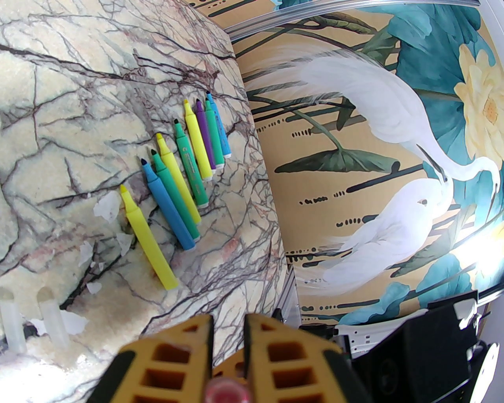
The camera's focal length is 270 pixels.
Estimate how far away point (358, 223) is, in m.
0.677
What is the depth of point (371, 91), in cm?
59.1
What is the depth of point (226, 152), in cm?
44.5
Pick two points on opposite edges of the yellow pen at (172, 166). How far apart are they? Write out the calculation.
Real span: about 11.9 cm
Opposite edges: (156, 135), (200, 222)
Span in pixels = sqrt((200 - 156)^2 + (222 - 135)^2) = 97 px
